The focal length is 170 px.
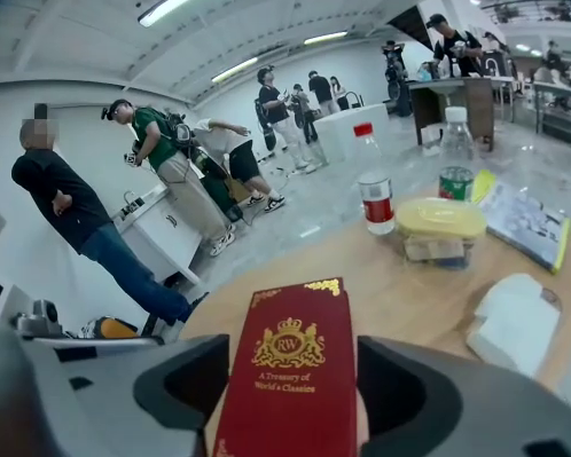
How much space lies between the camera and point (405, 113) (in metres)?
3.315

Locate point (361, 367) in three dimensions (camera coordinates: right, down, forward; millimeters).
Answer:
(39, 69, 66)

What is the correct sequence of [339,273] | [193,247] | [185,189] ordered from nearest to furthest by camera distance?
1. [339,273]
2. [185,189]
3. [193,247]

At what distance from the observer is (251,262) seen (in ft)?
4.292

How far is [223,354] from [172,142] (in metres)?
1.601

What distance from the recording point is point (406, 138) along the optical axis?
2158mm

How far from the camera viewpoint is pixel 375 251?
323 millimetres

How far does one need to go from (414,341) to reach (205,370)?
247 mm

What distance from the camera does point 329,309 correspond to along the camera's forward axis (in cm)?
21.8

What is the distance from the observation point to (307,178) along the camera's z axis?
2303 millimetres

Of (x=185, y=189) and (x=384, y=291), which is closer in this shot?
(x=384, y=291)

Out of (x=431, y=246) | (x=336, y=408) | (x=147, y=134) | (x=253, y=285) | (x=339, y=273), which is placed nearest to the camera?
(x=336, y=408)

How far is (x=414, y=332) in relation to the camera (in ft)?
0.570

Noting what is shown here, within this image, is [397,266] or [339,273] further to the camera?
[339,273]

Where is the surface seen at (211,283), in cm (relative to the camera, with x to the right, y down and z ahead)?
(-62.4, 45.0, 133.9)

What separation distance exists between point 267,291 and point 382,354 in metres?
0.262

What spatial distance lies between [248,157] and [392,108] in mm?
4643

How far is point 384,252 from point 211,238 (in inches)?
72.43

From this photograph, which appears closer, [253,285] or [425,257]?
[425,257]

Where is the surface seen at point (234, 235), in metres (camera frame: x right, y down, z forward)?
(-0.552, 0.069, 1.837)

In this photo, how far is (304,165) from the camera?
265.0cm

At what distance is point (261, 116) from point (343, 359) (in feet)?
9.877

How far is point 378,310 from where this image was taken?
22.5 centimetres
